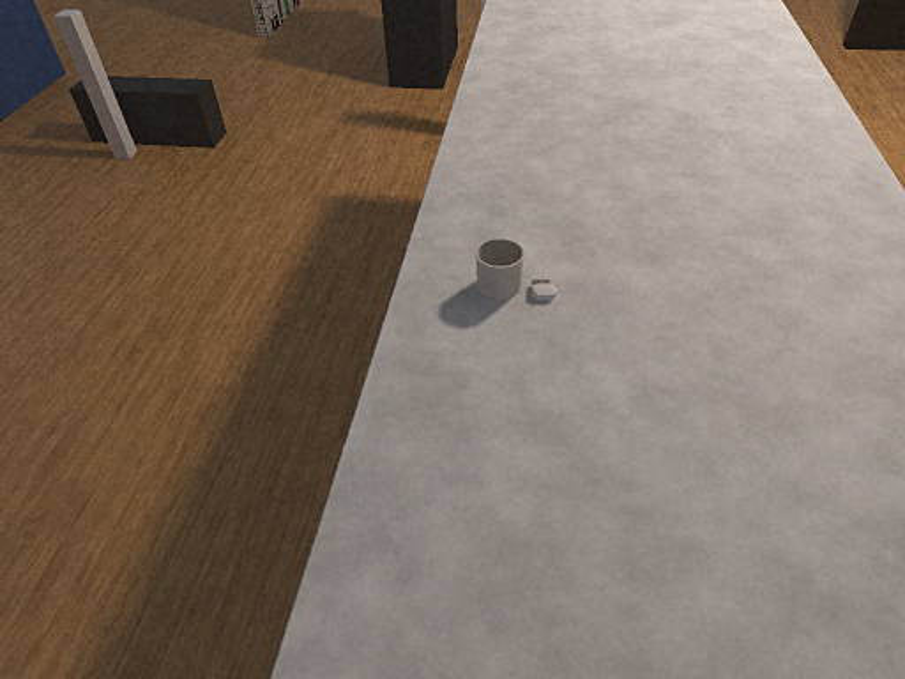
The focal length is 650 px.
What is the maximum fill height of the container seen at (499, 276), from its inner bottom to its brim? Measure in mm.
43
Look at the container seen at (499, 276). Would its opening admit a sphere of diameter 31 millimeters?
yes
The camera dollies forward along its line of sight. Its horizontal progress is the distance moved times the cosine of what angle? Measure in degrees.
45
